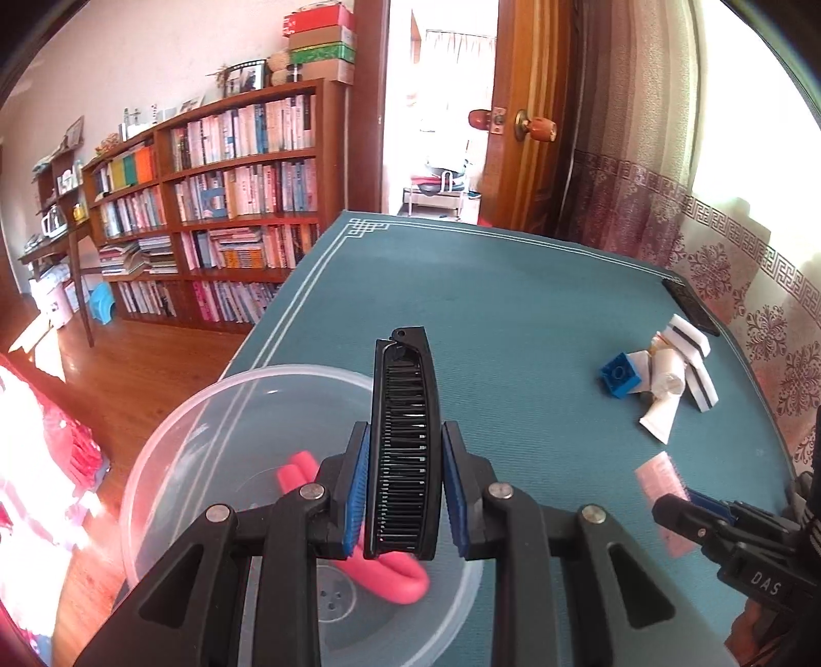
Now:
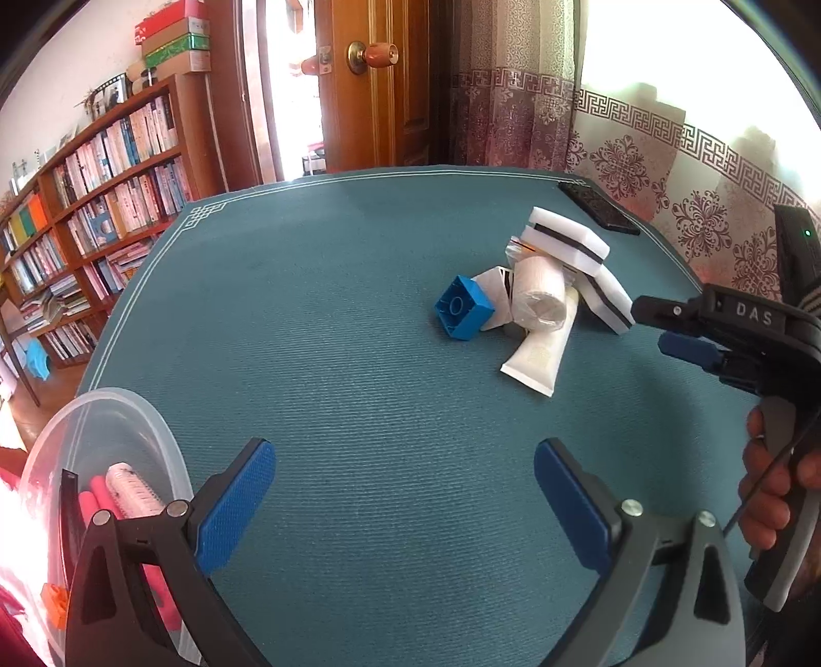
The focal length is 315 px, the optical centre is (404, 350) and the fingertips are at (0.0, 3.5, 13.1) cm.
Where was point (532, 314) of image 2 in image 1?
[666, 388]
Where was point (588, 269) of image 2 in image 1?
[696, 363]
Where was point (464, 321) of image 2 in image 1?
[624, 385]
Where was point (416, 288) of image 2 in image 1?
[579, 351]
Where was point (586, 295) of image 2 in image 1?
[690, 381]
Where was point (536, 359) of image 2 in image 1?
[660, 419]
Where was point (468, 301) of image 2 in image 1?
[629, 372]
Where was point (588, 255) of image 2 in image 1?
[700, 354]
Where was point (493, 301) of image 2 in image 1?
[640, 374]
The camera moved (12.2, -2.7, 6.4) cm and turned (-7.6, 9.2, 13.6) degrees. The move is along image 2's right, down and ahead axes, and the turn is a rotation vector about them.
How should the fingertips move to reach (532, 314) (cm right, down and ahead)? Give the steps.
Match in image 1: (666, 388)
Lens distortion: too large to triangulate
Depth by eye ≈ 18.8 cm
Right of the camera ≈ 8.2 cm
Down from the camera ≈ -2.3 cm
From the fingertips = (right, down, depth) - fingertips = (8.2, -2.3, 18.8) - (0.0, 3.5, 13.1) = (8.2, -5.8, 5.7) cm
Between the fingers? no
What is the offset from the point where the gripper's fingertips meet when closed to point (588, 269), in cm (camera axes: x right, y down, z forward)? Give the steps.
Match in image 1: (696, 363)
Lens distortion: too large to triangulate
Depth by eye ≈ 19.2 cm
Right of the camera ≈ 13.2 cm
Down from the camera ≈ -5.8 cm
From the fingertips = (right, down, depth) - fingertips = (13.2, -5.8, 19.2) - (0.0, 3.5, 13.1) = (13.2, -9.3, 6.1) cm
Between the fingers? no
